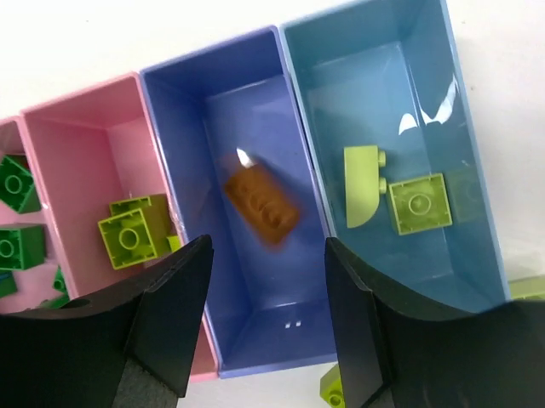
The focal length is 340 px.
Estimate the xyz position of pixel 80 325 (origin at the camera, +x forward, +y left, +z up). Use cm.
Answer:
(5.3, 3.2, -2.0)

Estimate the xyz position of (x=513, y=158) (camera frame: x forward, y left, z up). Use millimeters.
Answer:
(212, -149, 28)

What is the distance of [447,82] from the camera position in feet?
0.526

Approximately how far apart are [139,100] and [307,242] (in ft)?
0.471

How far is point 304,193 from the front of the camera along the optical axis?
0.231 metres

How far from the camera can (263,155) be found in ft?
0.765

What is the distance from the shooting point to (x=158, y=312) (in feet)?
0.284

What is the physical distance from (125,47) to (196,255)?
7.79 inches

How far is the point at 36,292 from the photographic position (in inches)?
10.64

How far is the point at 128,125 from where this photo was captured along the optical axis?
24.4 cm

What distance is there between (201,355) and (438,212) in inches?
6.40

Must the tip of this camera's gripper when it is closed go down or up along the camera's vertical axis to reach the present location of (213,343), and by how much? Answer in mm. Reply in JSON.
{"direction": "down", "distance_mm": 57}

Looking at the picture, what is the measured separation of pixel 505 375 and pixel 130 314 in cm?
6.7

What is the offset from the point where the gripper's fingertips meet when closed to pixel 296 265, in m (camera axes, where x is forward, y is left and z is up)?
(0.088, -0.018, -0.026)

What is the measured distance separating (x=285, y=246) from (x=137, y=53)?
0.177 metres

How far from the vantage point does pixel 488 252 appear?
163 mm

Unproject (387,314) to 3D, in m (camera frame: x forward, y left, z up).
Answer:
(0.065, -0.021, -0.022)

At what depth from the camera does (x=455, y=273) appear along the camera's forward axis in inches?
8.56

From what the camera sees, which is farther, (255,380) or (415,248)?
(255,380)

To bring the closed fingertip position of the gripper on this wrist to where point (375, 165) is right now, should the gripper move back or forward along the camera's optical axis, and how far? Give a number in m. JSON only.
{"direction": "forward", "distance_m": 0.042}

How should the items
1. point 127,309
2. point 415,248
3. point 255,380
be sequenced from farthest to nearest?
point 255,380 → point 415,248 → point 127,309

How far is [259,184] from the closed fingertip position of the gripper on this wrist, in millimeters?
66

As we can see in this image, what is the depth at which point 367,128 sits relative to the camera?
0.222 m

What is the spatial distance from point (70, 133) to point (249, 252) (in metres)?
0.141

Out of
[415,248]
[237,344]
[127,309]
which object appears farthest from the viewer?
[415,248]

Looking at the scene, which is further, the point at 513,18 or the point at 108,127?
the point at 108,127

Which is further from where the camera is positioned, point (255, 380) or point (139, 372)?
point (255, 380)
